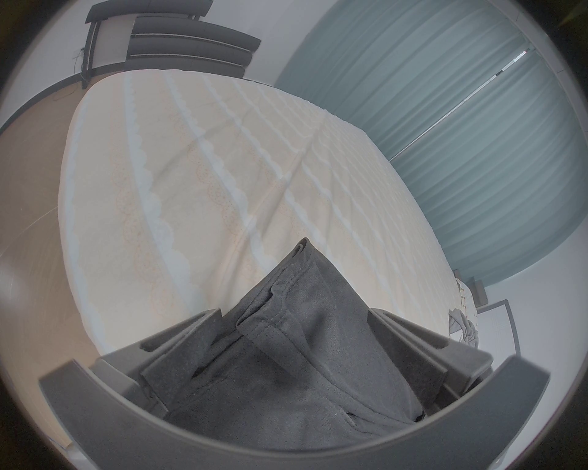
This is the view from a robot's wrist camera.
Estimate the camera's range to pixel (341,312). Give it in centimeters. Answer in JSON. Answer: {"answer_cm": 14.7}
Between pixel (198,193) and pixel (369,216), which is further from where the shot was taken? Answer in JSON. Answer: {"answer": "pixel (369,216)"}
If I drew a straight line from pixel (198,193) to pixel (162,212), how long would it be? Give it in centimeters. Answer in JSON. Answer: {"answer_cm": 3.6}
